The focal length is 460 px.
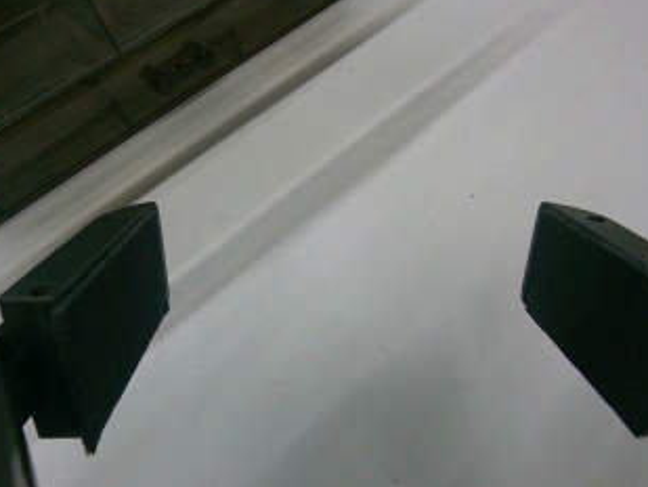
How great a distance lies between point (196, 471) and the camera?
0.125 metres

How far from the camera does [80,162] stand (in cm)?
22.1

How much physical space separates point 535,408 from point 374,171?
0.102m

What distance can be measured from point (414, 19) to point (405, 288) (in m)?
0.169

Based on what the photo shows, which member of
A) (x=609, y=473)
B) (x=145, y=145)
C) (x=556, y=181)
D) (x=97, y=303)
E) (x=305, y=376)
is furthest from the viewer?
(x=145, y=145)

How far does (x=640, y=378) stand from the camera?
73 mm

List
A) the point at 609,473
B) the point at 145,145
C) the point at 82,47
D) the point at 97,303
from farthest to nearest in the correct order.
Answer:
the point at 145,145, the point at 82,47, the point at 609,473, the point at 97,303

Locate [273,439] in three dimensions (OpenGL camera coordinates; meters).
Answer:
(-0.014, -0.054, -0.126)

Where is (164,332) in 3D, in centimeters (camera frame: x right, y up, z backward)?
(-5.5, -3.1, -15.5)

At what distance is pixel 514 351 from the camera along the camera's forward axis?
127mm

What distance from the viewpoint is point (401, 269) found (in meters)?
0.151

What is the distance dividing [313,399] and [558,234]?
0.079 meters

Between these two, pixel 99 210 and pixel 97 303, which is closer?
pixel 97 303

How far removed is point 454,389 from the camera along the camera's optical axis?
12.4 cm

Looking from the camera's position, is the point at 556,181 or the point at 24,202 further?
the point at 24,202

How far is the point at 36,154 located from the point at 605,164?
0.235m

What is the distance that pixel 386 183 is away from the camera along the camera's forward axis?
0.176 meters

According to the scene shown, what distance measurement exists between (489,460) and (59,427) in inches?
3.76

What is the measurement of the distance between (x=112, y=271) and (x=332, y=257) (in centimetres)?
9.2

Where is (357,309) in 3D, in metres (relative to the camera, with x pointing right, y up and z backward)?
(0.011, -0.021, -0.145)

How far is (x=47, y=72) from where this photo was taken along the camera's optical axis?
0.191 meters

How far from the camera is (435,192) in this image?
16.8cm

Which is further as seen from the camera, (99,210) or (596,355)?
(99,210)
